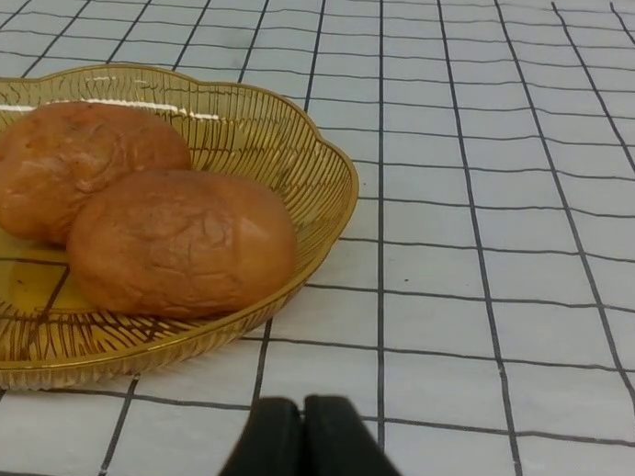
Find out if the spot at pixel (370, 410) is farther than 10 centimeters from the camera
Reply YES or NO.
YES
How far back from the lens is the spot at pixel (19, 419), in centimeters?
30.8 centimeters
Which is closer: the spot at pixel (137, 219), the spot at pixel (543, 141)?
the spot at pixel (137, 219)
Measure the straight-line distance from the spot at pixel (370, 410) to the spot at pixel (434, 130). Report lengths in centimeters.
24.6 centimeters
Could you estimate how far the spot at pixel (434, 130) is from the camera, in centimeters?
52.3 centimeters
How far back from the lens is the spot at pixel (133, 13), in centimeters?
66.6 centimeters
